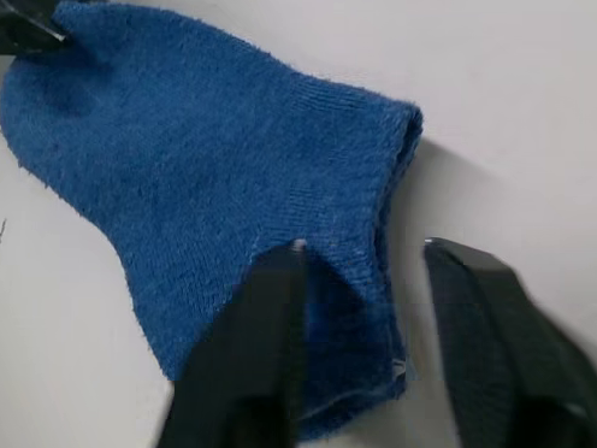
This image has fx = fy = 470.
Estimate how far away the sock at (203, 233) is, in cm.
12.8
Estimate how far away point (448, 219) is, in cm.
12.2
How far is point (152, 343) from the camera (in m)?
0.12
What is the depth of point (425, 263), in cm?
10.6
